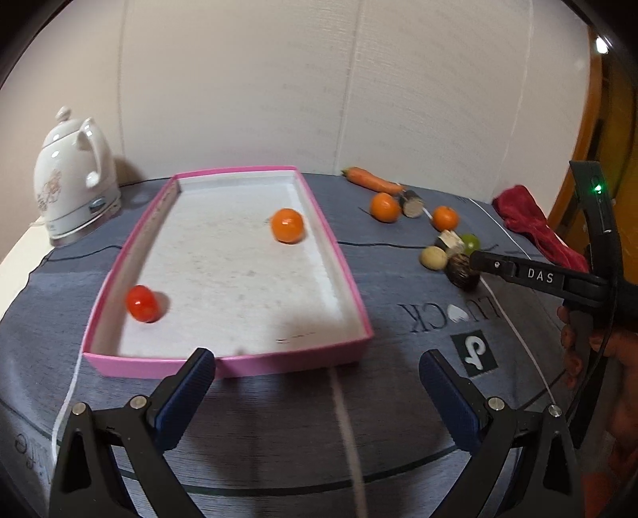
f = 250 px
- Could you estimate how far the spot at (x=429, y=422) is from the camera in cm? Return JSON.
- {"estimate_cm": 12.6}
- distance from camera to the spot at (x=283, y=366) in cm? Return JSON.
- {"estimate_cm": 13.7}
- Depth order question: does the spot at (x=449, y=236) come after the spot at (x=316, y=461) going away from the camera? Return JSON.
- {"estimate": true}
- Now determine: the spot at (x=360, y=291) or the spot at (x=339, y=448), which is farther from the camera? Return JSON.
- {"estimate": "spot at (x=360, y=291)"}
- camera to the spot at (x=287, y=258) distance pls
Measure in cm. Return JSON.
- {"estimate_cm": 22.7}
